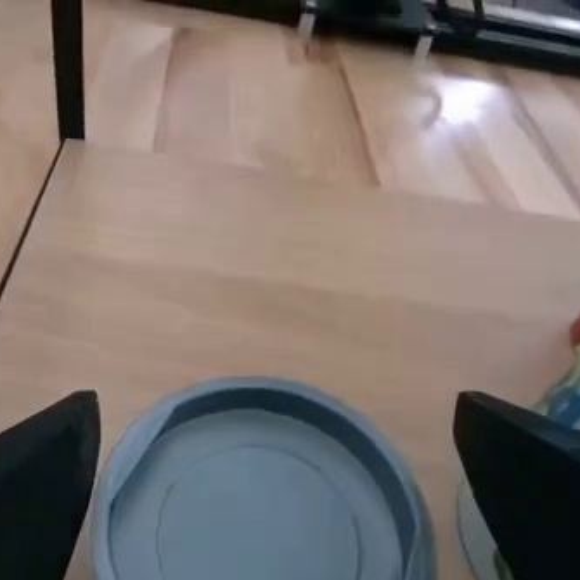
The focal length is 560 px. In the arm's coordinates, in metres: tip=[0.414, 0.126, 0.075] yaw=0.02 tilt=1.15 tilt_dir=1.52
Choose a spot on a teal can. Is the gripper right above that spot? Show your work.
Teal can: at (255, 485)
Spot straight below the gripper: (275, 447)
Error right in the image: about -0.004 m
Error up in the image: about -0.008 m
Image right, in the arm's axes = (cos(yaw), sin(yaw)) = (cos(0.02), sin(0.02)) = (1.000, 0.020)
Image up, in the arm's axes = (-sin(yaw), cos(yaw)) = (-0.020, 1.000)
Move = error right * image right + error up * image up = -0.004 * (1.000, 0.020) + (-0.008) * (-0.020, 1.000) = (-0.004, -0.008) m
New position = tip + move = (0.414, 0.126) + (-0.004, -0.008) = (0.410, 0.118) m
Length of the move = sqrt((-0.004)^2 + (-0.008)^2) = 0.009 m
Lined up (within 0.02 m)? 0.009 < 0.02, so yes
